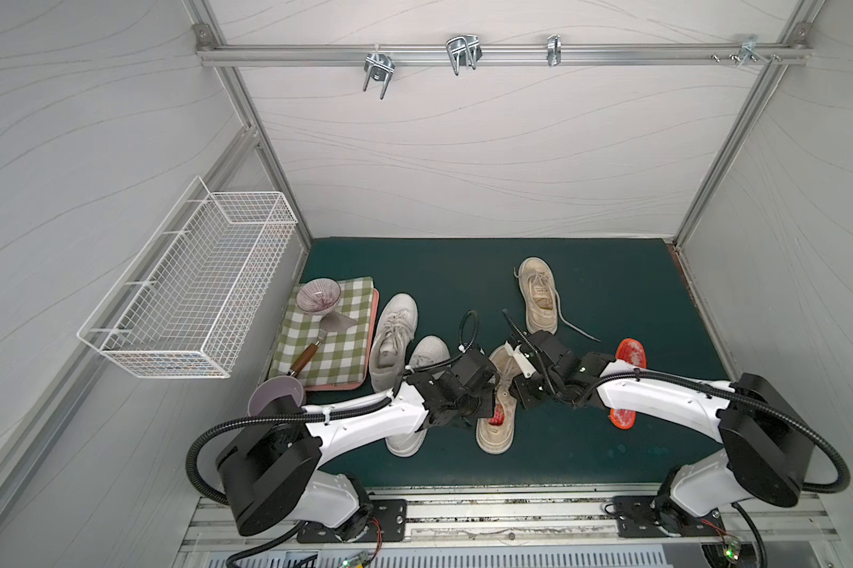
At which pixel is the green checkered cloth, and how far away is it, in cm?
(342, 356), 97.6 cm
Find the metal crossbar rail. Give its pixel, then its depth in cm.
(206, 54), 78.0 cm
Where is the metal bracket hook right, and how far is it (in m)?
(748, 48), 0.775 m
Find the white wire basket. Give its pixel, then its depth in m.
(182, 308), 0.688 m
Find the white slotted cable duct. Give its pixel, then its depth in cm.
(280, 566), 71.3 cm
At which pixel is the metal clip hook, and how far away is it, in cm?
(554, 54), 79.0 cm
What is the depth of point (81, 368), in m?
0.527
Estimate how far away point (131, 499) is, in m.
0.634
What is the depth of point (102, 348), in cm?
54.7
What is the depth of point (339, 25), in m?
0.802
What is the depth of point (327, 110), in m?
0.943
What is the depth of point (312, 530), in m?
0.736
